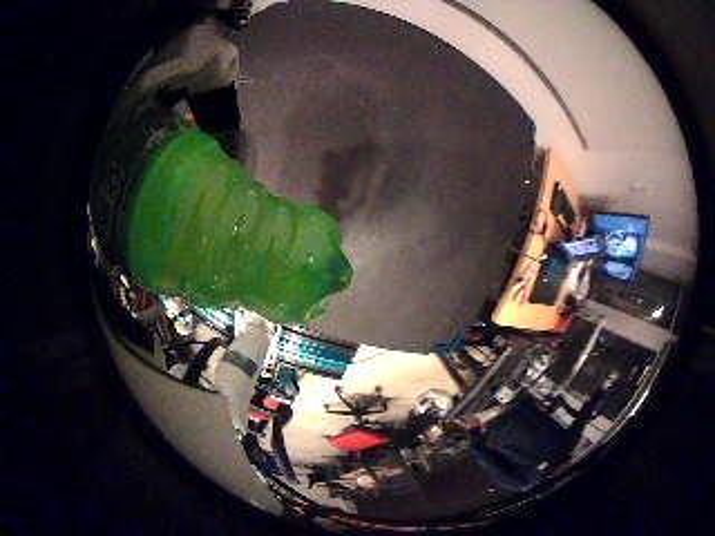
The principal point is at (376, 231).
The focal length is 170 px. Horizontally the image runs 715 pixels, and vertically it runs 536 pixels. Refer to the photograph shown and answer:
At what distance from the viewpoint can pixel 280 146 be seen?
0.292 meters

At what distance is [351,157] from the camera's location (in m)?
0.322

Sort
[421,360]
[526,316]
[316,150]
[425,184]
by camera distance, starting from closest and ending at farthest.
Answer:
[316,150]
[425,184]
[526,316]
[421,360]

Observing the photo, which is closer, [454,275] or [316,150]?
[316,150]

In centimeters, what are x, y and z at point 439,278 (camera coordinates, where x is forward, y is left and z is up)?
(37.8, -11.7, -11.6)

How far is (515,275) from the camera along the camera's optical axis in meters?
0.527

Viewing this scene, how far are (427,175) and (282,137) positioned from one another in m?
0.319

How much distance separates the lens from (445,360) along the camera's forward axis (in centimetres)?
98.2

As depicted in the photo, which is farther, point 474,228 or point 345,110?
point 474,228

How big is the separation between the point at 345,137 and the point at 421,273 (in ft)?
1.081

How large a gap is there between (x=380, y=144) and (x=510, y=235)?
1.397 feet

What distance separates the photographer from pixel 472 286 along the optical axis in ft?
1.321

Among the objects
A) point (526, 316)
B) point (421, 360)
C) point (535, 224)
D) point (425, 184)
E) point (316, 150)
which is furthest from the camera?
point (421, 360)

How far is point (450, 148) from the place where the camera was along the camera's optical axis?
0.368m

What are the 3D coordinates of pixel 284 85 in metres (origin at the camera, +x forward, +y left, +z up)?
(0.280, 0.239, 0.327)

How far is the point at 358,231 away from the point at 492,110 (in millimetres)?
523

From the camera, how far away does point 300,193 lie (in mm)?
308

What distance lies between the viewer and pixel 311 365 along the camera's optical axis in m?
0.434

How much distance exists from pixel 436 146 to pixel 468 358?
71.44 inches

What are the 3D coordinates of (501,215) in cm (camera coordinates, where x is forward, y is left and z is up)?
(41.5, -30.8, 3.3)

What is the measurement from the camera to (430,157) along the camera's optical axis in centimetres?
35.7

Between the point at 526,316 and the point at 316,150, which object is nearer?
the point at 316,150

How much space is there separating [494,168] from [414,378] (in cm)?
244.4
